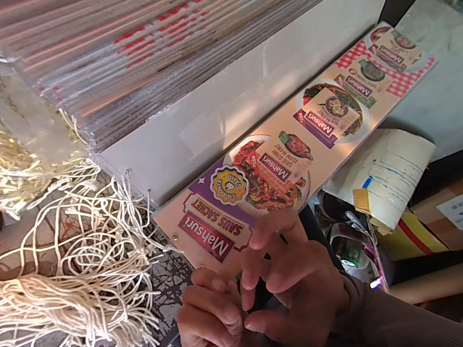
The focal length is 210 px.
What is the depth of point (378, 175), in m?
0.724
